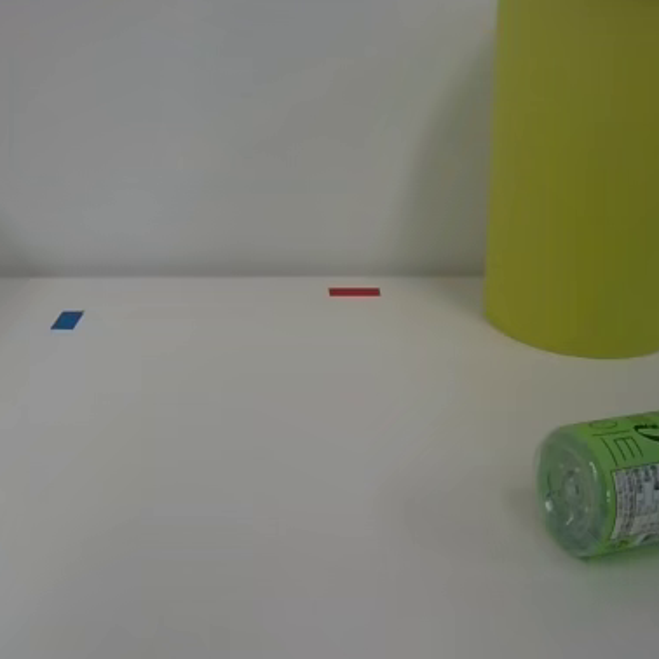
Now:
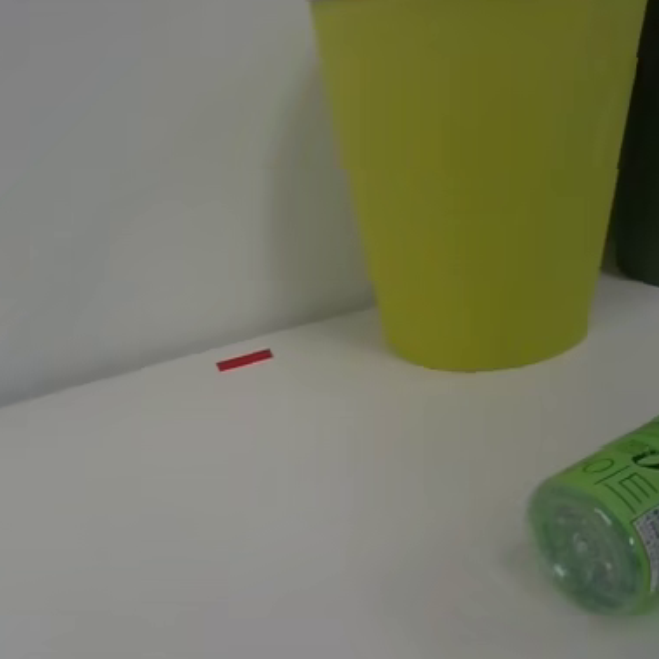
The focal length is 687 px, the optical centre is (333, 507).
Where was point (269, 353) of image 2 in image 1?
[378, 291]
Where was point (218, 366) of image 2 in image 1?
[329, 292]
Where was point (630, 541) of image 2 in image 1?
[607, 492]
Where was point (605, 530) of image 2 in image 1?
[591, 479]
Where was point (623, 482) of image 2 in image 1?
[617, 440]
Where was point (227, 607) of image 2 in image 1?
[271, 468]
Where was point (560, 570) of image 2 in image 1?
[548, 506]
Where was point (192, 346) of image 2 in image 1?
[314, 270]
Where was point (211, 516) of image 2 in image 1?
[282, 403]
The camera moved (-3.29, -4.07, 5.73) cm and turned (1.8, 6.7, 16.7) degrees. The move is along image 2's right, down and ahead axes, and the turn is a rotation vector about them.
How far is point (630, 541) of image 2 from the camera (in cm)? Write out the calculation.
Match in image 1: (607, 492)
Lens distortion: small
Without the rotation = (607, 492) rotated by (-1.8, -6.7, -16.7) degrees = (506, 450)
Shift in x = 506 − 630 = -124 px
Pixels from centre = 506 − 333 = 173 px
Depth = (focal length × move right − pixels from centre × move ahead) / shift = (687 × (-3.29) − 173 × 5.73) / (-124) = (-2260.23 − 991.29) / (-124) = -3251.52 / (-124) = 26.2 cm
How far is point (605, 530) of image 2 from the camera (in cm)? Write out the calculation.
Match in image 1: (591, 479)
Lens distortion: small
Without the rotation = (591, 479) rotated by (-1.8, -6.7, -16.7) degrees = (488, 442)
Shift in x = 488 − 605 = -117 px
Pixels from centre = 488 − 333 = 155 px
Depth = (focal length × move right − pixels from centre × move ahead) / shift = (687 × (-3.29) − 155 × 5.73) / (-117) = (-2260.23 − 888.15) / (-117) = -3148.38 / (-117) = 26.9 cm
